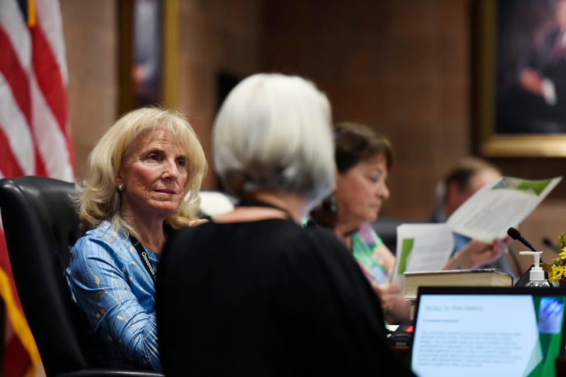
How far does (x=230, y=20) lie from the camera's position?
47.1 ft

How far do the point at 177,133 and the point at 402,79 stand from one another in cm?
991

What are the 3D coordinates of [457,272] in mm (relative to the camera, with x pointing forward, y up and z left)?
(4660, -235, -489)

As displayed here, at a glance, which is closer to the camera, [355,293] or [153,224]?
[355,293]

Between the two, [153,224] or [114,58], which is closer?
[153,224]

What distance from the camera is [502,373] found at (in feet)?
11.3

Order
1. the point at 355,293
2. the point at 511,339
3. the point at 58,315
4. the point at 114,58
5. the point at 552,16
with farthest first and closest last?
1. the point at 552,16
2. the point at 114,58
3. the point at 58,315
4. the point at 511,339
5. the point at 355,293

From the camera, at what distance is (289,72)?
1550 cm

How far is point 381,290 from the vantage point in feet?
21.1

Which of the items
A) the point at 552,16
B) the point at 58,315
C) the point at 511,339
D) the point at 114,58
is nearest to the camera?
the point at 511,339

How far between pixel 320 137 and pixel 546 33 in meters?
11.3

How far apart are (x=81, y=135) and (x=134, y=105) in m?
0.87

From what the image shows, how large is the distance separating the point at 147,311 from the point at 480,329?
149cm

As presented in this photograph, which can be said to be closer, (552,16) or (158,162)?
(158,162)

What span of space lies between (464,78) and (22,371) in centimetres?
793

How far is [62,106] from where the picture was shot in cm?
778

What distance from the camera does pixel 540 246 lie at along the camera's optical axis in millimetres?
12656

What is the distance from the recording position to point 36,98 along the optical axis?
762 centimetres

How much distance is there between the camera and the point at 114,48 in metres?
10.8

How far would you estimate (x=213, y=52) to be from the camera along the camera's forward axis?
44.8 ft

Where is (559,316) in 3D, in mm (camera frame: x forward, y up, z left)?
(3500, -270, -582)

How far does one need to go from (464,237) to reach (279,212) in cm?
579

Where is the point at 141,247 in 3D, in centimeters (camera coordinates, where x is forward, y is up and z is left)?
(496, -17, 42)
